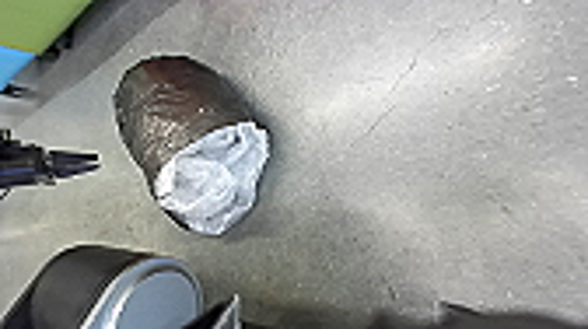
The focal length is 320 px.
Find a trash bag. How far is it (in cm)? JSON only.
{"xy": [194, 138], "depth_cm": 53.9}
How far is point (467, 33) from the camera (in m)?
0.49
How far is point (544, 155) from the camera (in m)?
0.43
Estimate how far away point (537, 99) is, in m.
0.44
